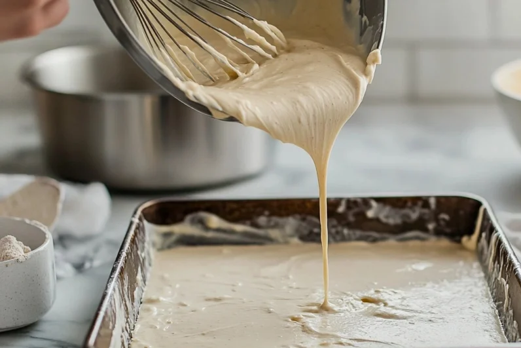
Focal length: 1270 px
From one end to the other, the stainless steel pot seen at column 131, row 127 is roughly 184 millimetres.
